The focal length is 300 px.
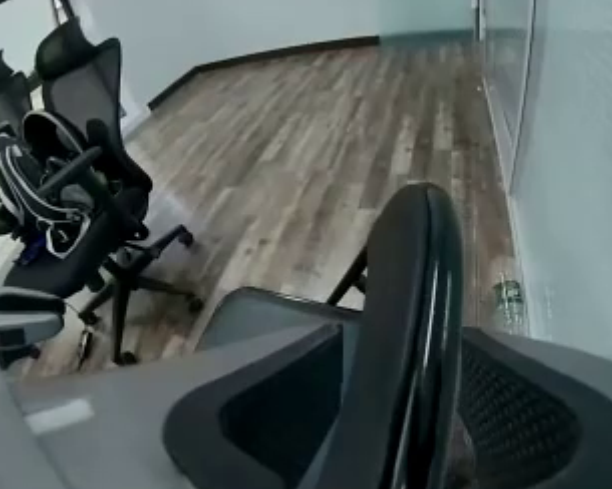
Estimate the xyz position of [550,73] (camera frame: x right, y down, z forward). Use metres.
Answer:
(0.481, -0.342, 0.410)

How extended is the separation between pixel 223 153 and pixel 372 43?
1.554 m

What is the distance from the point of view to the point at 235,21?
237.4 cm

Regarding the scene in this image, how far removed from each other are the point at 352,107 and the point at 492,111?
0.820 metres

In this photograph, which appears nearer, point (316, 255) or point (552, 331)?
point (552, 331)

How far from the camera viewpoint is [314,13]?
6.858ft

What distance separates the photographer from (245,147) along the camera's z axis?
5.709 feet

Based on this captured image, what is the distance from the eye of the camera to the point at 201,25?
8.200 feet

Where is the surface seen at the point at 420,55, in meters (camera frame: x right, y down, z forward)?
(0.778, -1.401, 1.838)

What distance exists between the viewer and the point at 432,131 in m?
1.308

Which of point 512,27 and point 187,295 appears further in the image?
point 187,295

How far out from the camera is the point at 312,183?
1374 millimetres

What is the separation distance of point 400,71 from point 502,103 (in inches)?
40.50

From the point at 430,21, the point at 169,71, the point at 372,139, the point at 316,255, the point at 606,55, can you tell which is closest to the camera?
the point at 606,55

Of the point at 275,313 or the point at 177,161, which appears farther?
the point at 177,161

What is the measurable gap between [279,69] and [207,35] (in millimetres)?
926

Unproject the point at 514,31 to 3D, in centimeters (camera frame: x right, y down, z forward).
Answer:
(58.9, -63.6, 60.6)

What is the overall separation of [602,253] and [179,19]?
3516 millimetres

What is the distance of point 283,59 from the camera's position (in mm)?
2500

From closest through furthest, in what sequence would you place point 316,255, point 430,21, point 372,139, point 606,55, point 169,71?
point 606,55, point 316,255, point 372,139, point 430,21, point 169,71

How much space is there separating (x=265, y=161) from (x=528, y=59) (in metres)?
1.312

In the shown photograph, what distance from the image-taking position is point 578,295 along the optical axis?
0.408 m

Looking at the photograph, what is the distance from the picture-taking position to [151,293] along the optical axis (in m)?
1.288
